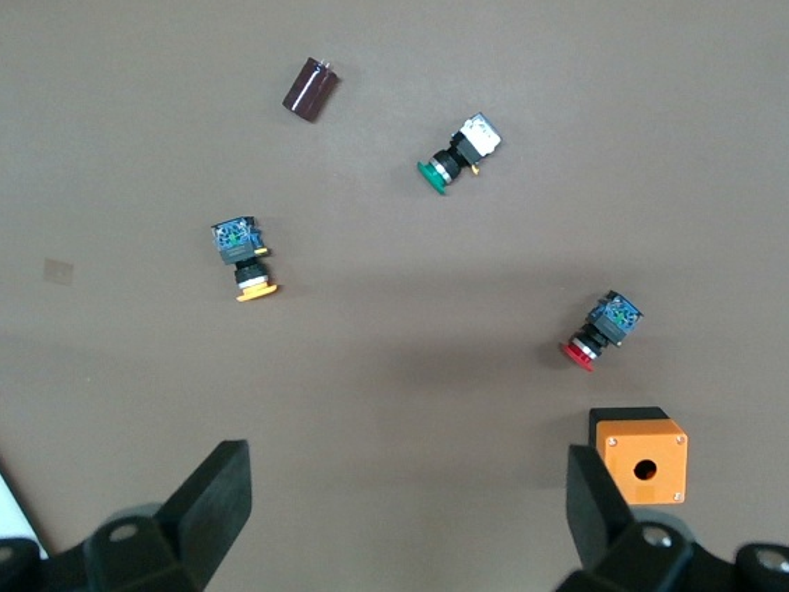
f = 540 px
In the wrist camera view, aligning the jaws with the dark purple component takes a move of eleven centimetres left and eighteen centimetres up.
Along the camera's viewing axis, the dark purple component is forty-nine centimetres out.
